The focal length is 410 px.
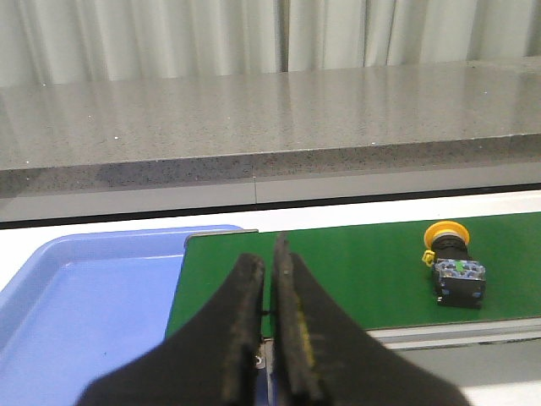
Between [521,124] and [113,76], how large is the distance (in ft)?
3.34

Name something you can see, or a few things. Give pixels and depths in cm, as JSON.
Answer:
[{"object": "blue tray", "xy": [85, 305], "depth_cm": 45.7}]

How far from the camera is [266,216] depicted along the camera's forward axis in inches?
24.47

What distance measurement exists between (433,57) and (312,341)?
1.21m

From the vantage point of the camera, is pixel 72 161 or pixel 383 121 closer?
pixel 72 161

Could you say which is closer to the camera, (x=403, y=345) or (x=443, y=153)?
(x=403, y=345)

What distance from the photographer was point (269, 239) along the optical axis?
0.43 meters

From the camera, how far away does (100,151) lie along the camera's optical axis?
2.104 feet

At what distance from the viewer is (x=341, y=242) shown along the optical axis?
420 mm

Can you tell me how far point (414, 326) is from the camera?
0.32m

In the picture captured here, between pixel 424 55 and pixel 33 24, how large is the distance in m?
1.05

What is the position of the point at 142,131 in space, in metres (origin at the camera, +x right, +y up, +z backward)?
(-0.225, 0.092, -0.727)

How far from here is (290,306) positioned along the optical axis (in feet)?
0.28

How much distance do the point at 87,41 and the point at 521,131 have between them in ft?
3.47

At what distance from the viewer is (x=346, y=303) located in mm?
343

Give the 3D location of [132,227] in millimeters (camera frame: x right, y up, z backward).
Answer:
(-203, -64, -609)

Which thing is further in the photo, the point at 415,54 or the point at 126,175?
the point at 415,54

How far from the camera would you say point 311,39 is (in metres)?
1.11
